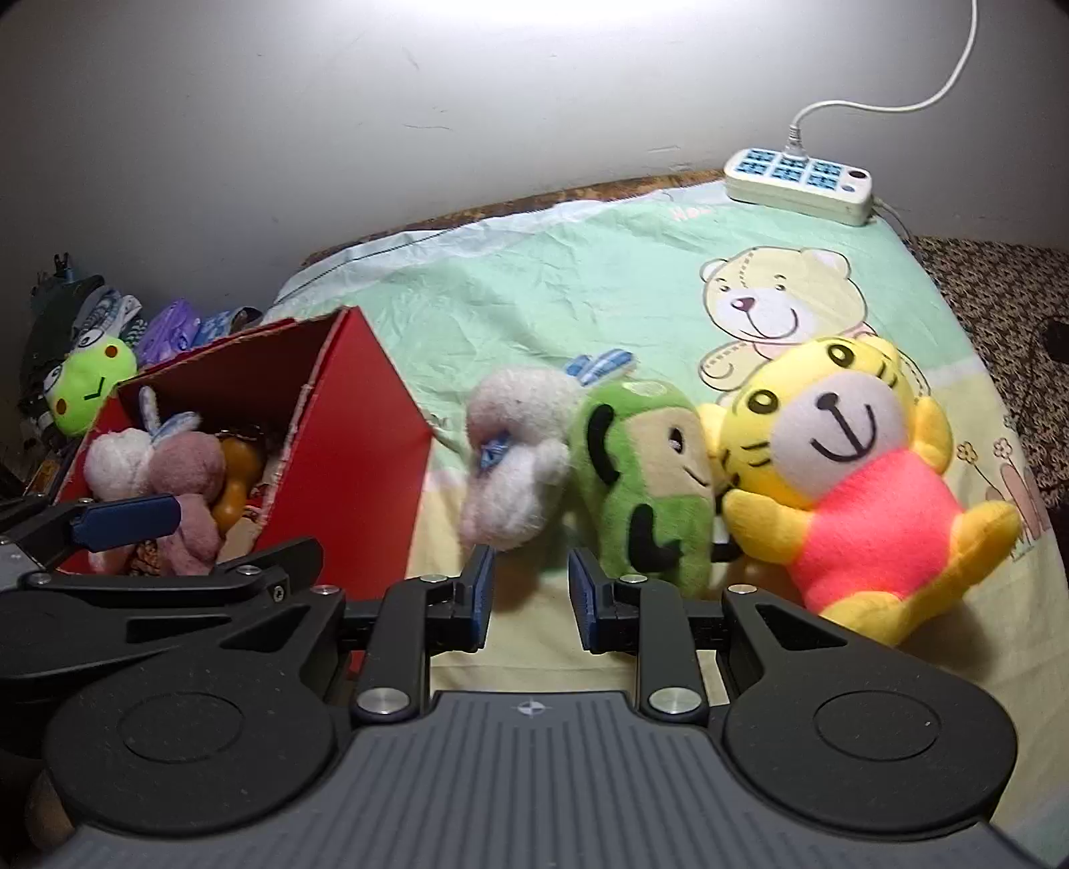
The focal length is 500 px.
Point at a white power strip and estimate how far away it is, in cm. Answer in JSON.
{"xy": [822, 188], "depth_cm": 41.5}
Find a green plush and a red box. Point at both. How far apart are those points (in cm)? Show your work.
Green plush: pixel (636, 442), depth ≈ 24.2 cm
Red box: pixel (321, 382), depth ≈ 24.6 cm
Gap across the image ≈ 16.6 cm
Depth gap = 24.6 − 24.2 = 0.4 cm
Straight-line distance = √(gap across the image² + depth gap²) = √(16.6² + 0.4²) = 16.6 cm
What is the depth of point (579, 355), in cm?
37.1
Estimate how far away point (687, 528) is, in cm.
22.6
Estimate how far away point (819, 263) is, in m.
0.390
